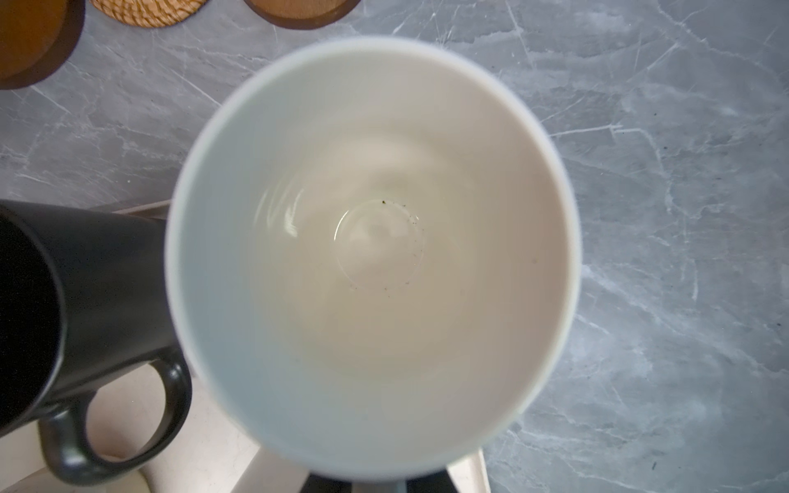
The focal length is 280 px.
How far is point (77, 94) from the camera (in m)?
0.200
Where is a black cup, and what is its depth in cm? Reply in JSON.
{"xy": [86, 324], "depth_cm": 9.9}
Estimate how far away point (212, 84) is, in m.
0.201
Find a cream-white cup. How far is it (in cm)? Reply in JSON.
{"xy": [374, 425], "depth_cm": 6.6}
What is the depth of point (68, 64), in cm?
20.0
